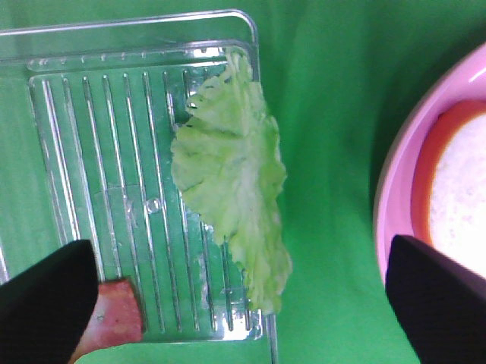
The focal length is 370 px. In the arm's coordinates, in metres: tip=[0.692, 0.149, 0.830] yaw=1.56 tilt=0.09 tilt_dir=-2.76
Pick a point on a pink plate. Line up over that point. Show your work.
Pink plate: pixel (465, 83)
Where the gripper would land: (244, 182)
Gap right in the picture ~ 0.104 m
Gap up in the picture ~ 0.054 m
Picture right, in the arm's axes = (cos(yaw), sin(yaw)) = (cos(1.56), sin(1.56)) = (0.011, 1.000)
Picture up, in the arm's axes = (-sin(yaw), cos(yaw)) = (-1.000, 0.011)
Move = gap right * picture right + gap up * picture up = 0.104 * (0.011, 1.000) + 0.054 * (-1.000, 0.011) = (-0.053, 0.105) m
New position = tip + move = (0.692, 0.149) + (-0.053, 0.105) = (0.639, 0.254) m
Distance to move = sqrt((-0.053)**2 + 0.105**2) = 0.118 m
Already lined up (within 0.02 m)? 0.118 >= 0.02, so no
